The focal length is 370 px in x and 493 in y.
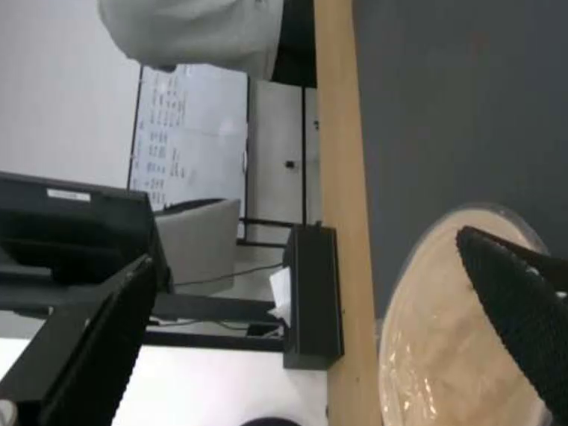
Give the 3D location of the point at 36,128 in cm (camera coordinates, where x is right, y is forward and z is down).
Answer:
(-193.6, 275.1, -49.4)

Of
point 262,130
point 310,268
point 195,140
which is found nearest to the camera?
point 310,268

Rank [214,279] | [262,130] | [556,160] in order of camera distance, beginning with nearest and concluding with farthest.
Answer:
1. [556,160]
2. [214,279]
3. [262,130]

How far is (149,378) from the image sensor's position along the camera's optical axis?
704 millimetres

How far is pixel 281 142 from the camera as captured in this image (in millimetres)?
3324

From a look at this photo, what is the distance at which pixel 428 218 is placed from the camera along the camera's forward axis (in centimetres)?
43.2

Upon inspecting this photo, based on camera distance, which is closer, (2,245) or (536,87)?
(536,87)

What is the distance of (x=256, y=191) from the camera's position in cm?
314.3

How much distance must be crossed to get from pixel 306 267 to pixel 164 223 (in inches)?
44.48

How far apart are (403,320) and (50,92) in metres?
3.295

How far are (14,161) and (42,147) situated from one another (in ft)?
0.673

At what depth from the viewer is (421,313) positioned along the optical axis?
331 millimetres

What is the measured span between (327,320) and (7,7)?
11.849ft

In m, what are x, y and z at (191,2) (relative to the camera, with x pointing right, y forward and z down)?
(-0.307, 1.191, -0.523)

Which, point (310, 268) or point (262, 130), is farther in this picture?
point (262, 130)

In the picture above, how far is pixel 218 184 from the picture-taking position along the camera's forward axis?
2.818 metres

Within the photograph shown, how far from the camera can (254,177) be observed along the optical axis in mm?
3172

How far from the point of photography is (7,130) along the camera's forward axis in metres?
2.706

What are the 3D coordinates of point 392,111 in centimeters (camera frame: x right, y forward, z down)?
(15.9, 54.0, -11.2)

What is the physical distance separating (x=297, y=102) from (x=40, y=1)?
2.330 meters

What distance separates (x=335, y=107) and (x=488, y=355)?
23.67 inches

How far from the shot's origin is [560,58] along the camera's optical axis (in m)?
0.275
